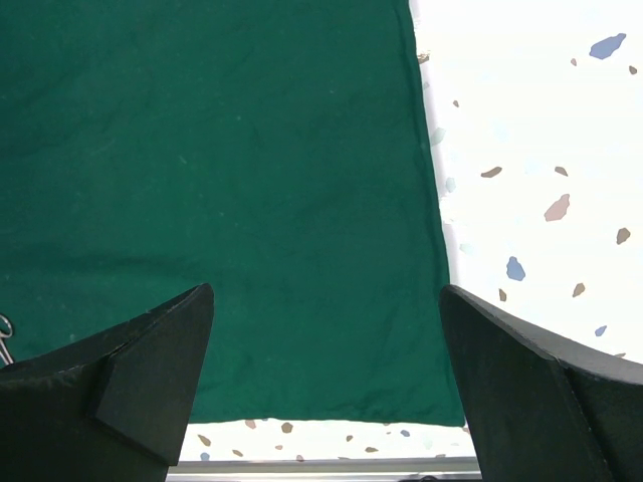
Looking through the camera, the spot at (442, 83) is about 10.3in away.
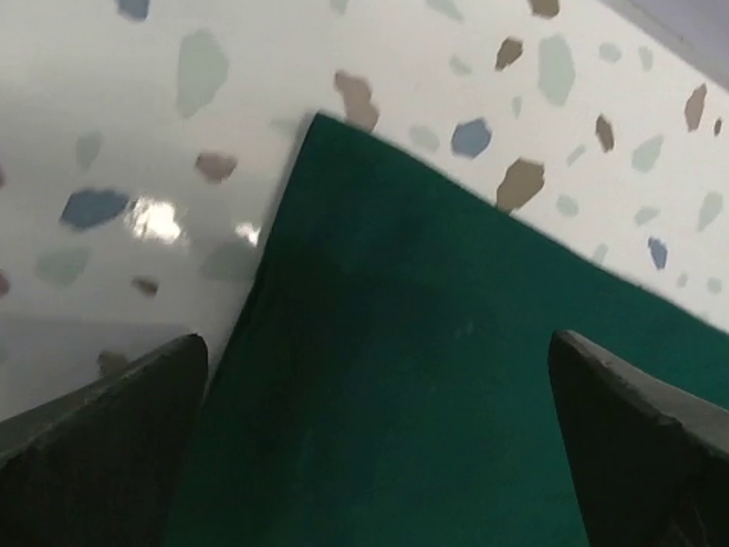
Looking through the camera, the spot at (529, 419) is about 8.3in away.
